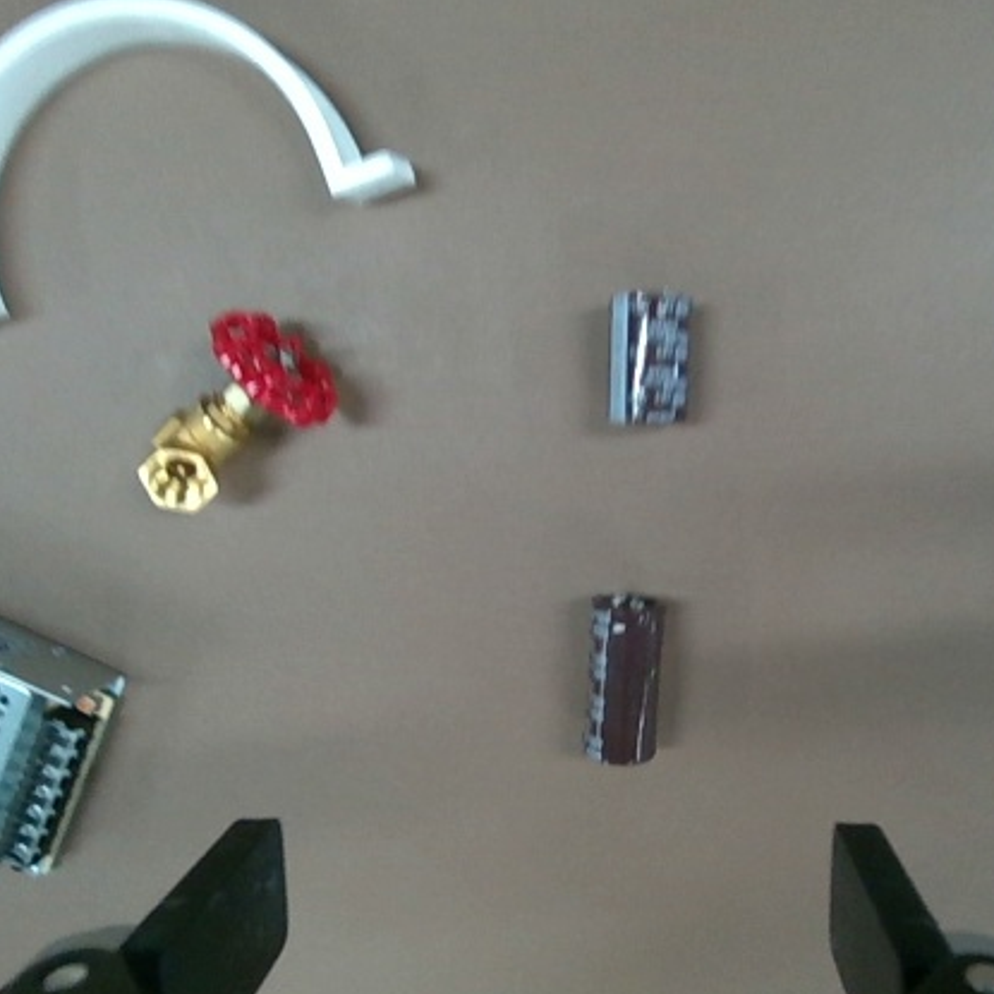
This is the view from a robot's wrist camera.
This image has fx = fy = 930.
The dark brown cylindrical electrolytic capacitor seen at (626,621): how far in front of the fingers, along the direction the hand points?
Estimated 0.185 metres.

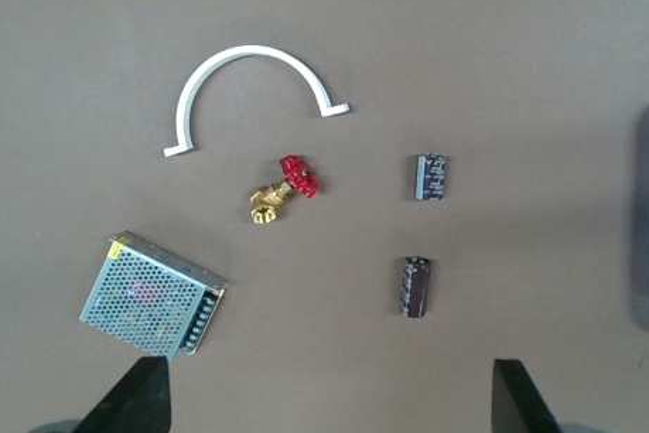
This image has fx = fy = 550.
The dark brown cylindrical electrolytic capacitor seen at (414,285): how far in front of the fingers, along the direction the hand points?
Estimated 0.422 metres.

